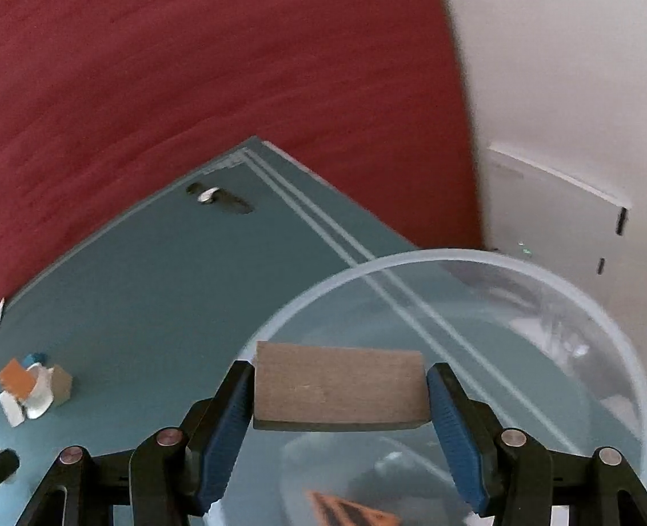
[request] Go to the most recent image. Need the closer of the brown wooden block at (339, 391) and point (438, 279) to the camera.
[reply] brown wooden block at (339, 391)
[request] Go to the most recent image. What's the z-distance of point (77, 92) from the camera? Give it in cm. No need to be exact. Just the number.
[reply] 45
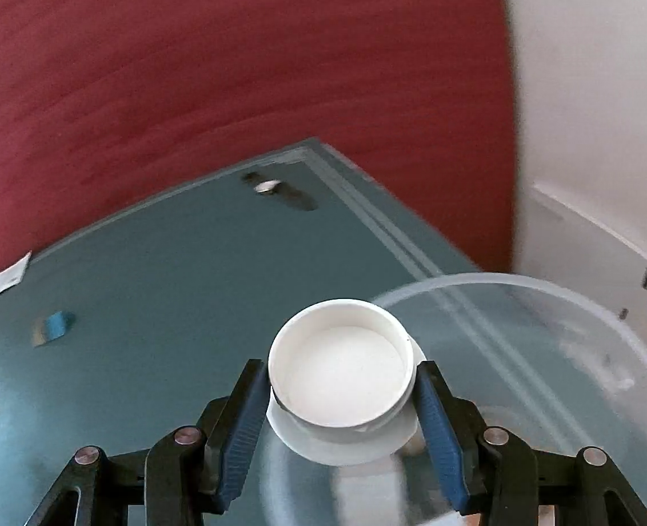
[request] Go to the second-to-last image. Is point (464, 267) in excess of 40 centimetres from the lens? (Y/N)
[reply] N
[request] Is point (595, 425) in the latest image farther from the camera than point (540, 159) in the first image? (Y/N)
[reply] N
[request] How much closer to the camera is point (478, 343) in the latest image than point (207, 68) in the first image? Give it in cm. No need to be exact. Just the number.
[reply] 31
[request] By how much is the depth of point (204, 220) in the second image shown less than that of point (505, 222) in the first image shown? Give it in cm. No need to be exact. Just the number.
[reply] 43
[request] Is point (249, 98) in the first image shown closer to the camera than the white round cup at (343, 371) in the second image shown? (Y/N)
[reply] N
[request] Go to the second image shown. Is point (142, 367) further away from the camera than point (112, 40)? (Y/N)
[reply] N
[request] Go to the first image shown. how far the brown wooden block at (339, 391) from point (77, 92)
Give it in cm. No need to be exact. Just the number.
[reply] 64
